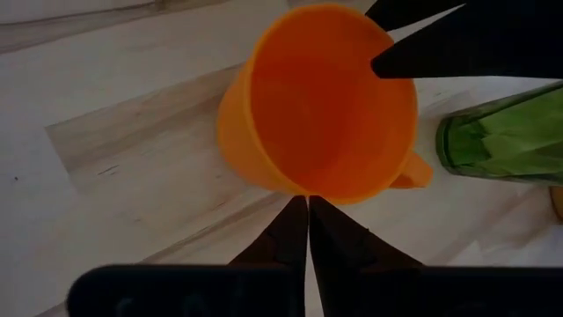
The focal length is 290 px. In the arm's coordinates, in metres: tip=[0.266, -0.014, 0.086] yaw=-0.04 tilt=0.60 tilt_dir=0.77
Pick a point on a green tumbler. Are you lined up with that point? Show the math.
Green tumbler: pixel (499, 137)
Spot straight below the gripper: (239, 199)
Offset right in the picture ≈ 0.181 m
Offset up in the picture ≈ 0.043 m
Picture right, in the arm's axes = (cos(yaw), sin(yaw)) = (cos(-0.04), sin(-0.04)) = (0.999, -0.040)
Picture up, in the arm's axes = (-sin(yaw), cos(yaw)) = (0.040, 0.999)
Move = offset right × picture right + offset up × picture up = 0.181 × (0.999, -0.040) + 0.043 × (0.040, 0.999) = (0.183, 0.036) m
Target = tip + move = (0.266, -0.014) + (0.183, 0.036) = (0.449, 0.022) m
Distance to move = √(0.183² + 0.036²) = 0.187 m
Lined up (within 0.02 m)? 0.187 ≥ 0.02, so no
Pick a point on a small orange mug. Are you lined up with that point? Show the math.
Small orange mug: pixel (318, 122)
Spot straight below the gripper: (239, 199)
Offset right in the picture ≈ 0.045 m
Offset up in the picture ≈ 0.051 m
Picture right, in the arm's axes = (cos(yaw), sin(yaw)) = (cos(-0.04), sin(-0.04)) = (0.999, -0.040)
Picture up, in the arm's axes = (-sin(yaw), cos(yaw)) = (0.040, 0.999)
Move = offset right × picture right + offset up × picture up = 0.045 × (0.999, -0.040) + 0.051 × (0.040, 0.999) = (0.047, 0.049) m
Target = tip + move = (0.266, -0.014) + (0.047, 0.049) = (0.313, 0.035) m
Distance to move = √(0.047² + 0.049²) = 0.068 m
Lined up (within 0.02 m)? 0.068 ≥ 0.02, so no
